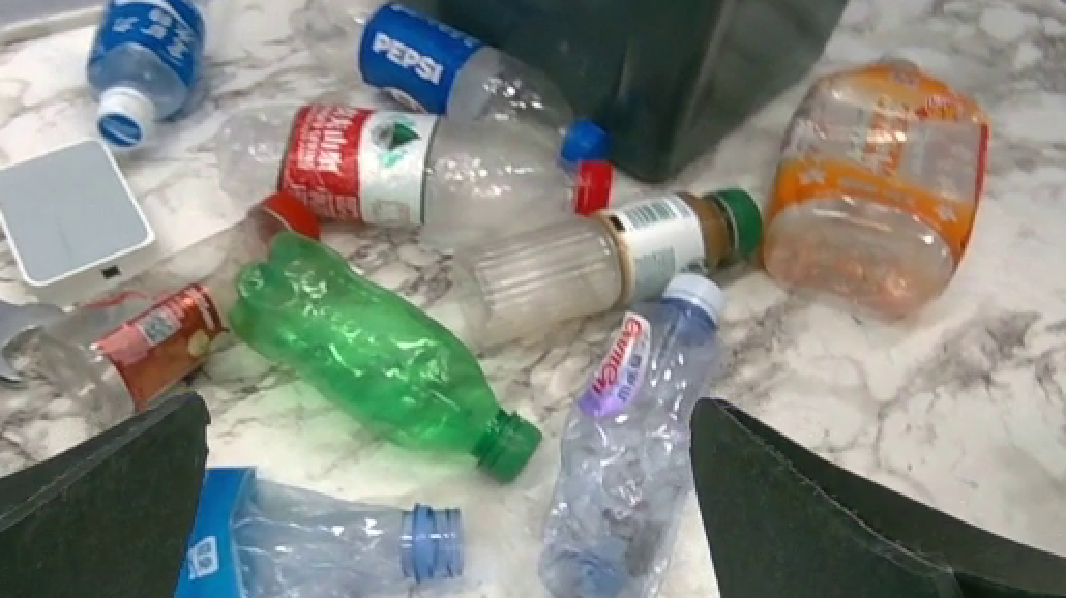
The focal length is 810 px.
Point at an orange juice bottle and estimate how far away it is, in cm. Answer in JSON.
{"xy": [880, 174], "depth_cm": 43.5}
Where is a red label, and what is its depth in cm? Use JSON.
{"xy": [158, 346], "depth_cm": 36.9}
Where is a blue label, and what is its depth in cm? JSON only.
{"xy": [410, 54], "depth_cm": 50.7}
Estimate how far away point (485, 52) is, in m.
0.501
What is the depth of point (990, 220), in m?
0.511
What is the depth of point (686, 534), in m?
0.378
